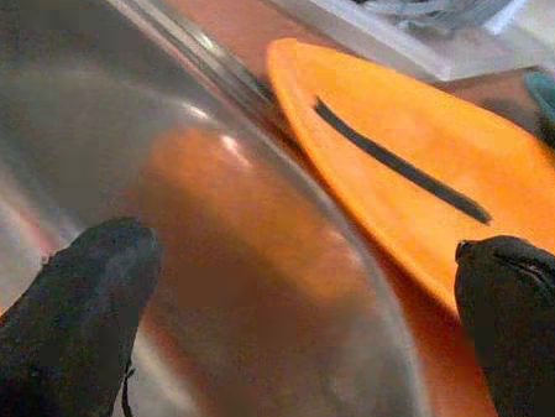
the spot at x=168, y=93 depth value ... 221 millimetres.
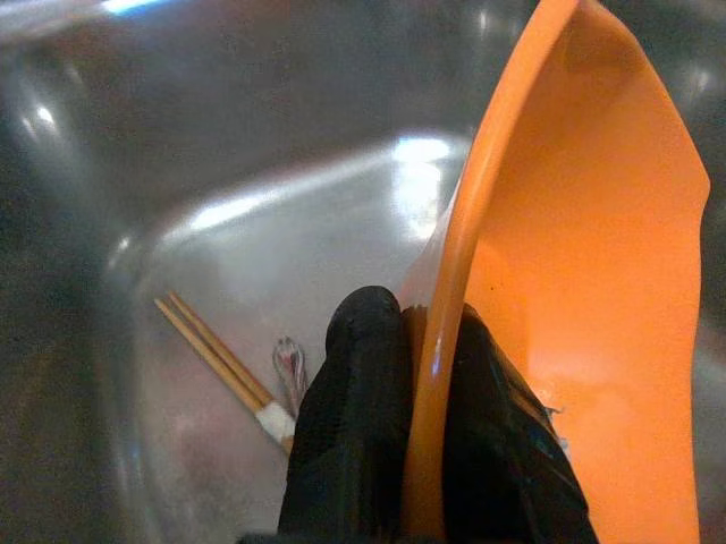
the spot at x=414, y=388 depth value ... 67 millimetres.
